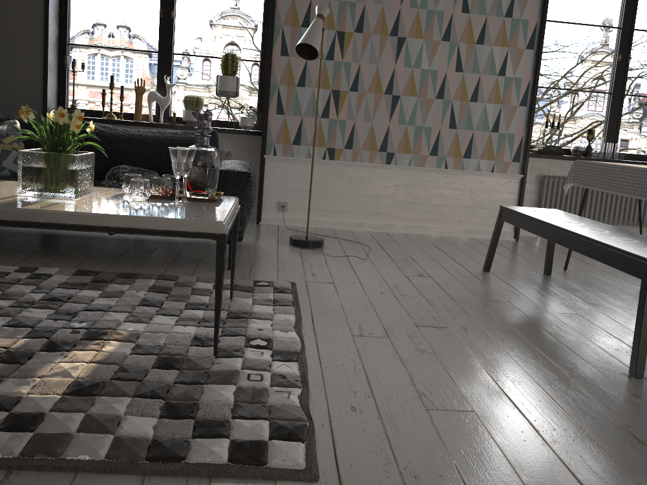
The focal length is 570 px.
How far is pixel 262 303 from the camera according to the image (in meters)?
2.73

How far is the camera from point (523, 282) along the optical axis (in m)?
3.62

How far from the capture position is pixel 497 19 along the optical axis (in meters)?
4.77

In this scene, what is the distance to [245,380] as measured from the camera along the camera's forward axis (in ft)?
6.19

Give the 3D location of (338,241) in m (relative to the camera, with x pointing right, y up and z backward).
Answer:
(0.12, 0.01, -4.44)

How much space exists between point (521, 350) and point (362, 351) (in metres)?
0.70

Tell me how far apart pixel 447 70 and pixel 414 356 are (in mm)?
3274

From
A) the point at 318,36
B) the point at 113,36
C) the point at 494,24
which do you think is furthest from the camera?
the point at 113,36

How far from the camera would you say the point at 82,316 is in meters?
2.38

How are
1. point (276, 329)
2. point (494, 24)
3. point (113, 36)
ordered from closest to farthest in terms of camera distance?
point (276, 329) → point (494, 24) → point (113, 36)

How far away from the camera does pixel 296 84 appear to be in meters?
4.75

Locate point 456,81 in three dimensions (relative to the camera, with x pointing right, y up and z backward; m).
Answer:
(1.14, 1.39, -4.85)

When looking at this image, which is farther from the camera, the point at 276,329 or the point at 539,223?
the point at 539,223

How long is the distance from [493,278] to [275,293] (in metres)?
1.54

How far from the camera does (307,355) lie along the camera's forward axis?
2202mm

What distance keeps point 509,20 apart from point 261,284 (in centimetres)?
334

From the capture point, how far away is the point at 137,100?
4741 mm

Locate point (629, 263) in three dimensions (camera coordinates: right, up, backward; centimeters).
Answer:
(126, -8, -236)

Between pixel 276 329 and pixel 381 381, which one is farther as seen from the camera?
pixel 276 329

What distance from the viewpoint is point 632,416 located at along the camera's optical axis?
6.29ft

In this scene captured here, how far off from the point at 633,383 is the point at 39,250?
3152 millimetres

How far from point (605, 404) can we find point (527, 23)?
12.5 ft

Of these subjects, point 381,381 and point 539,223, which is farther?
point 539,223
